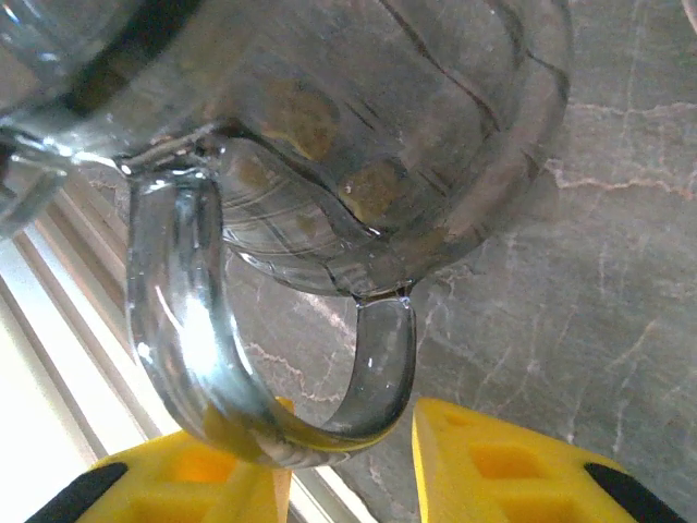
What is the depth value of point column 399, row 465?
Maybe 0.121 metres.
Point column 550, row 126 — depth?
0.107 metres.
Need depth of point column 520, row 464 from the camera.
The camera is 0.070 metres from point column 520, row 464.
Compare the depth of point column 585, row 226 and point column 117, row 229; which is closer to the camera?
It's point column 585, row 226.
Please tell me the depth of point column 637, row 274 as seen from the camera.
The camera is 0.099 metres from point column 637, row 274.
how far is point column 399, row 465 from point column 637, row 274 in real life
Straight line: 0.080 metres.
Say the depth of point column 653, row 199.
Maybe 0.098 metres.
